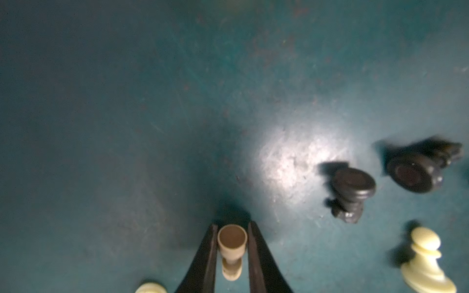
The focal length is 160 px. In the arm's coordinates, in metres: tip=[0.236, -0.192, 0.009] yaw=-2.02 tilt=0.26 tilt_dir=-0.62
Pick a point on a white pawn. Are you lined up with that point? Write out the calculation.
White pawn: at (425, 278)
Where the gripper would land: (232, 235)
Offset right in the picture: about 0.108 m
Offset up in the picture: about -0.019 m
Picture right, in the arm's axes = (cos(yaw), sin(yaw)) = (cos(-2.02), sin(-2.02)) = (-0.434, -0.901)
Picture up, in the arm's axes = (-sin(yaw), cos(yaw)) = (0.901, -0.434)
Move = offset right * picture right + offset up * picture up = 0.108 * (-0.434, -0.901) + (-0.019) * (0.901, -0.434) = (-0.064, -0.089) m
Target = tip + move = (0.236, -0.192) + (-0.064, -0.089) = (0.172, -0.281) m
Length of the move = sqrt((-0.064)^2 + (-0.089)^2) = 0.110 m
Lined up (within 0.02 m)? 0.110 >= 0.02, so no
